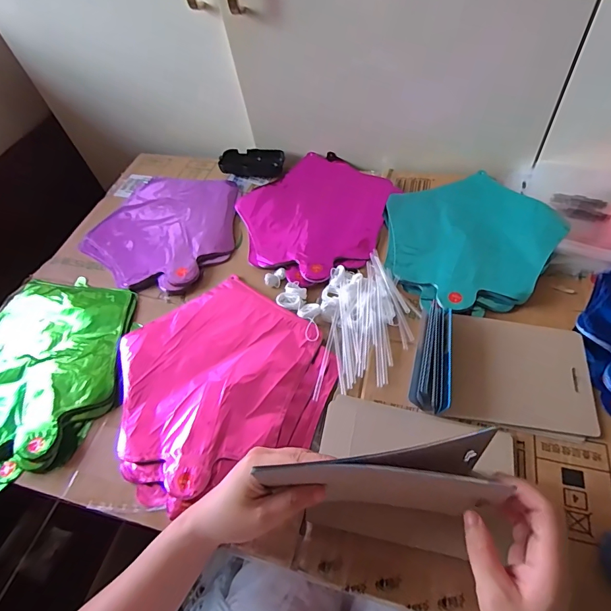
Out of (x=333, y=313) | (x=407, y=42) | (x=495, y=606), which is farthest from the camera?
(x=407, y=42)

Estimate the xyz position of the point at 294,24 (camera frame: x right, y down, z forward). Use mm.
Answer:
(-15, -401, 569)

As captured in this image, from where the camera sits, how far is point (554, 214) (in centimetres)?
54.0

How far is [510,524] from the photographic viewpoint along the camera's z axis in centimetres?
33.0

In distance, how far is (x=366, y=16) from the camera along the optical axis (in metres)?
0.568

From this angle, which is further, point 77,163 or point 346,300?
point 77,163

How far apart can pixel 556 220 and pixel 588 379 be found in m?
0.232

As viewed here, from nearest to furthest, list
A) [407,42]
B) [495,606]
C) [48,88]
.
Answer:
[495,606] → [407,42] → [48,88]

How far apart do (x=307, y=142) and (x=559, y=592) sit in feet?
2.152

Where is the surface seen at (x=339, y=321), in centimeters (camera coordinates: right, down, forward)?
(4.1, 1.9, 47.6)

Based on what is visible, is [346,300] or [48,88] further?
[48,88]

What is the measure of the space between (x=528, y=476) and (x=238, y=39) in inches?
26.08

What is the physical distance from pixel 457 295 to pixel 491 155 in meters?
0.314

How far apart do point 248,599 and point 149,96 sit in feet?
3.447

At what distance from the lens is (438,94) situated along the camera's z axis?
2.043ft

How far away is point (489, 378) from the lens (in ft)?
1.382

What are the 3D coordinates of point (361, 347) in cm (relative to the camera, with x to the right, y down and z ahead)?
(6.5, 4.9, 46.0)

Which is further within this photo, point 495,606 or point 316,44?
point 316,44

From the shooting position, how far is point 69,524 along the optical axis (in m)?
1.250

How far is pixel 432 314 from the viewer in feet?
1.463

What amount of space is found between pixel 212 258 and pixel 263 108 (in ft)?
0.898

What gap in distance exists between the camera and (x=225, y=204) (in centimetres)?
64.7

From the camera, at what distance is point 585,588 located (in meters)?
0.319
